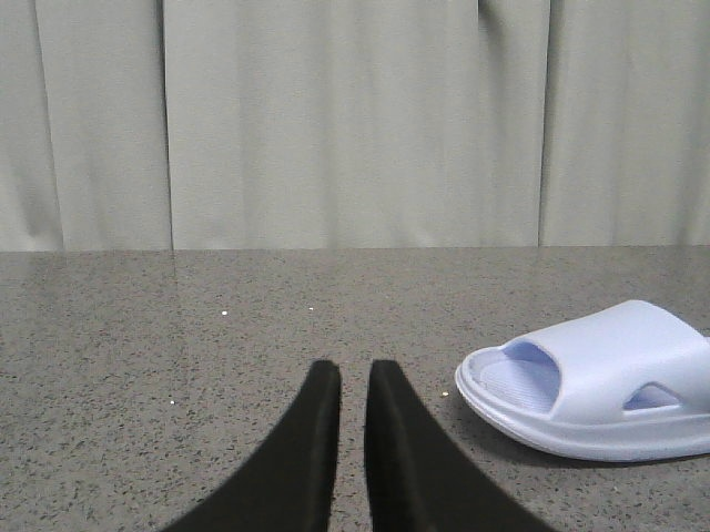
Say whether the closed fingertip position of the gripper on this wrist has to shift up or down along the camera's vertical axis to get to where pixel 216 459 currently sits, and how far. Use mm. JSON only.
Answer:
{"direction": "down", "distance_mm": 77}

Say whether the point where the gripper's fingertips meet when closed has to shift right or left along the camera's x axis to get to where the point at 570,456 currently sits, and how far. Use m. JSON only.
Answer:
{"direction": "right", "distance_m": 0.106}

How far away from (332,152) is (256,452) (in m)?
0.585

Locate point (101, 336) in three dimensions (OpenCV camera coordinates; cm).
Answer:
(-19.4, 7.1, 42.0)

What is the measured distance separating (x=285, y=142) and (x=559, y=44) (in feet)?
1.063

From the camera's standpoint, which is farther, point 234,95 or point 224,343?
point 234,95

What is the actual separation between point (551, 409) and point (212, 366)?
22.0 centimetres

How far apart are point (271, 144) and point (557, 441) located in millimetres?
451

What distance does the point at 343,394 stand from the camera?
1.117 ft

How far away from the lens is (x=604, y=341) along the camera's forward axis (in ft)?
0.982

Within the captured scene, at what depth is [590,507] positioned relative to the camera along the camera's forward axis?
0.817 feet

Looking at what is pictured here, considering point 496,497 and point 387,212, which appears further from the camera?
point 387,212

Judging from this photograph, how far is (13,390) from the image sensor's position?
34.6 centimetres

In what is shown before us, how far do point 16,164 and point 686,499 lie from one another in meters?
0.668

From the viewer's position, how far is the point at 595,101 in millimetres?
629

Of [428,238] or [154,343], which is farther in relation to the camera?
[428,238]

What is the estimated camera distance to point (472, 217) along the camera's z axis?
2.186 feet

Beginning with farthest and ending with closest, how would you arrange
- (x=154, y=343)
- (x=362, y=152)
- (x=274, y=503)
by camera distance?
1. (x=362, y=152)
2. (x=154, y=343)
3. (x=274, y=503)

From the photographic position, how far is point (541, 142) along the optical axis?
64.3 cm

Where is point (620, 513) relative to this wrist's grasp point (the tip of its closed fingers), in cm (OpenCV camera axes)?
(11.8, 8.7, 12.8)

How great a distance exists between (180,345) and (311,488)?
0.362m

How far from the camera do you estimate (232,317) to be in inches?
17.97

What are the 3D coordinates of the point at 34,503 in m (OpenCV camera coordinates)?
(-0.146, 0.118, 0.251)

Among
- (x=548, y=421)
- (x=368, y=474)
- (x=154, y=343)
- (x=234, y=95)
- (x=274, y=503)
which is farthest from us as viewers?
(x=234, y=95)

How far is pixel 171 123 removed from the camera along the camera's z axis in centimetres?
59.8

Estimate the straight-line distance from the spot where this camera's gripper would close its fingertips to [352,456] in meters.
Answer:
0.183

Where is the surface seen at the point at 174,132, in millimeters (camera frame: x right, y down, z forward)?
(-198, -122, 601)
